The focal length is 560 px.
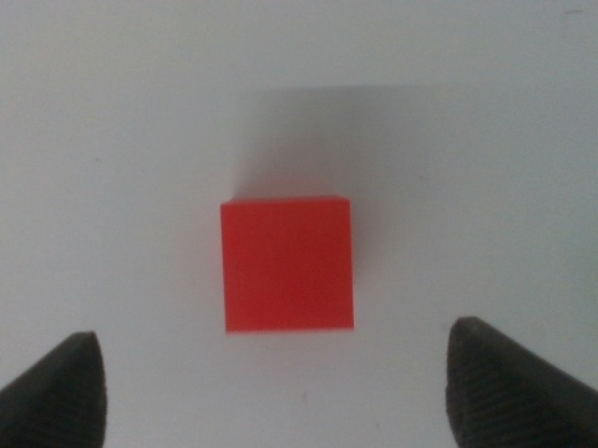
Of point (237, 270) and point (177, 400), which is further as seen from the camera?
point (177, 400)

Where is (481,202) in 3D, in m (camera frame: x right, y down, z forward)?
(0.081, -0.010, 0.258)

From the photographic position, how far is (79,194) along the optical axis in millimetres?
255

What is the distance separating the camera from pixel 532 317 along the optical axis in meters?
0.260

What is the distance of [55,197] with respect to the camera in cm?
25.5

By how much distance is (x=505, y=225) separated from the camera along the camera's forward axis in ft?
0.849

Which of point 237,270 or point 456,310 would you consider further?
point 456,310

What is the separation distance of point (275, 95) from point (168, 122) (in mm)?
50

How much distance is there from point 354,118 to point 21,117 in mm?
152

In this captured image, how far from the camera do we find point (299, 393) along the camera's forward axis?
0.261 meters

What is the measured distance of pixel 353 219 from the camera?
257 millimetres

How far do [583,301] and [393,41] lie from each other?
144 mm

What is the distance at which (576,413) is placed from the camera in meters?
0.080

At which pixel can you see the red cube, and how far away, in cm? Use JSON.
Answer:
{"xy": [287, 264], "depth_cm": 20.8}

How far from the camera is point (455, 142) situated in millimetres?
257

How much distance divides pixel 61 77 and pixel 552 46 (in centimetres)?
22.0

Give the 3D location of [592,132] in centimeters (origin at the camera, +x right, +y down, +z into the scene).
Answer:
(12.9, -4.0, 25.7)
